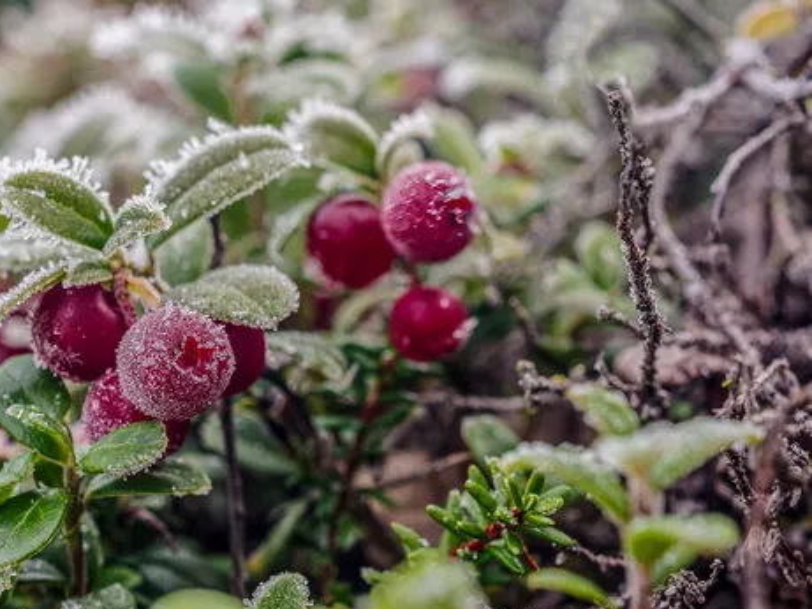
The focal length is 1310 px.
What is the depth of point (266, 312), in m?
0.103
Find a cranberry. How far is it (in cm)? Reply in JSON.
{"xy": [175, 363], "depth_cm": 9.9}
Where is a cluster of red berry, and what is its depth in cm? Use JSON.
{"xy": [409, 236], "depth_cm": 11.5}
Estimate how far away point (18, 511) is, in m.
0.102
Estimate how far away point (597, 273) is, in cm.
13.2
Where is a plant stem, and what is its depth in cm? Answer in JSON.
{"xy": [235, 500], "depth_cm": 11.6}
